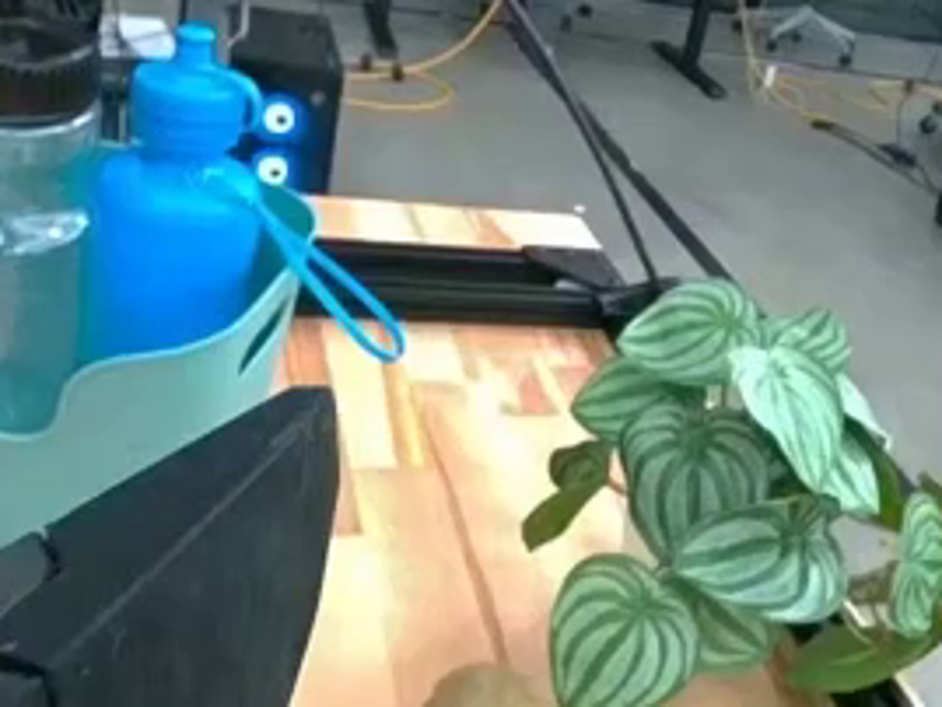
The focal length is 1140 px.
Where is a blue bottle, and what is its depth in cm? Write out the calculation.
Pixel: (173, 222)
Endpoints: (101, 191), (234, 194)
Size in pixels = √((234 - 101)² + (194 - 191)²) = 133 px
True size ≈ 5.3 cm
Distance = focal length × true size / size in pixels = 1140 × 5.3 / 133 = 45.4 cm
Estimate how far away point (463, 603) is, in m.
0.493
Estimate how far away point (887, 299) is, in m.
3.060
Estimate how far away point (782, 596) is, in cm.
41.4
